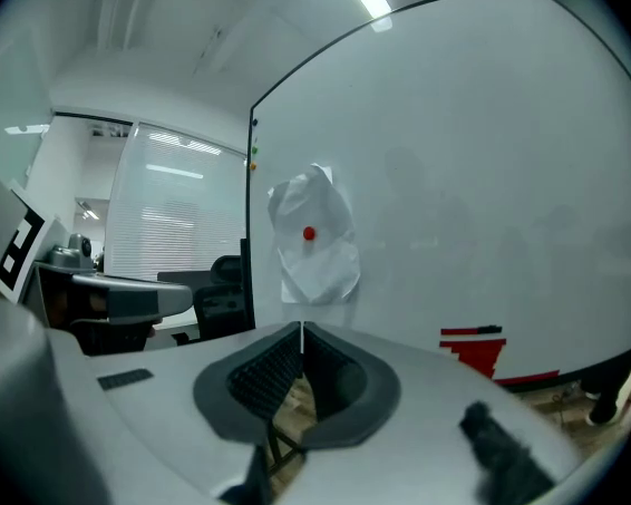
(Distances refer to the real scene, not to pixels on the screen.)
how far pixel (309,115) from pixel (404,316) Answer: 20 inches
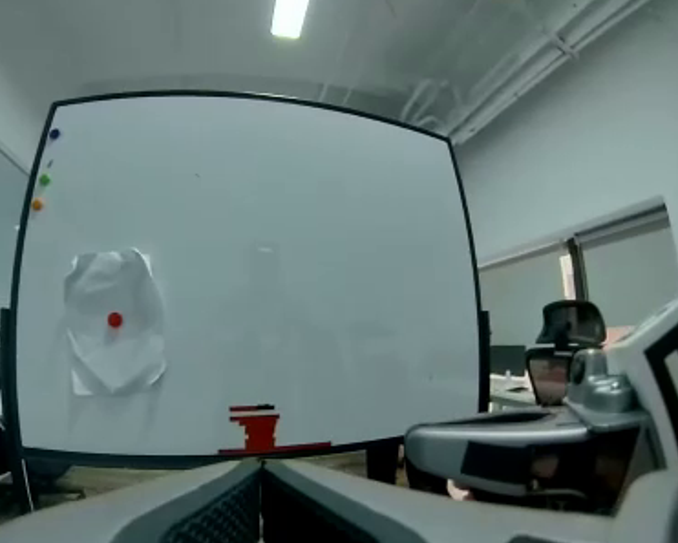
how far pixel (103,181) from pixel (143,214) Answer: 5 inches
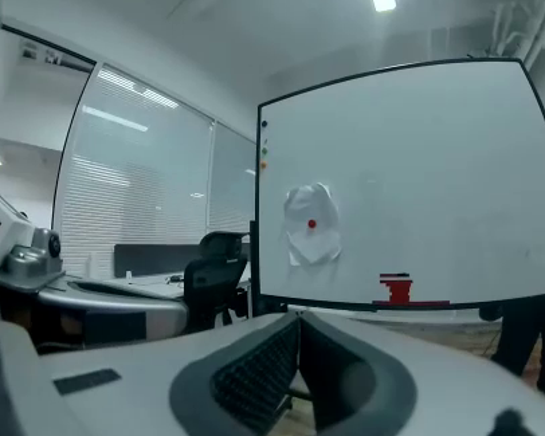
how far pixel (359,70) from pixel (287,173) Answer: 110 inches
